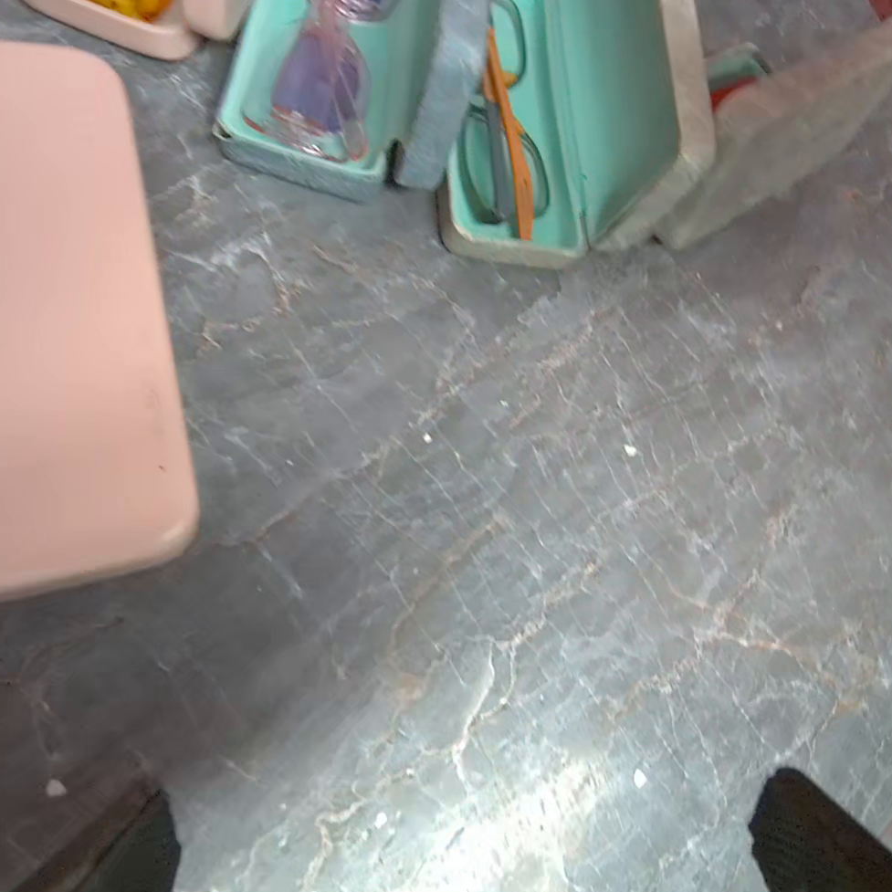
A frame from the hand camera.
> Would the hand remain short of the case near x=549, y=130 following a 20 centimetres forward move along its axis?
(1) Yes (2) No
1
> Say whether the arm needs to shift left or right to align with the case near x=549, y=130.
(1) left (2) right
2
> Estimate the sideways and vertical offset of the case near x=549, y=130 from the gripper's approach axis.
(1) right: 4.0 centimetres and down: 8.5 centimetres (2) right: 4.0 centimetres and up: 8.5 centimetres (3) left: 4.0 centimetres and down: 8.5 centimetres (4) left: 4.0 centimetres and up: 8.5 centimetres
2
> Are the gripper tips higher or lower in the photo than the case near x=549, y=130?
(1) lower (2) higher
1
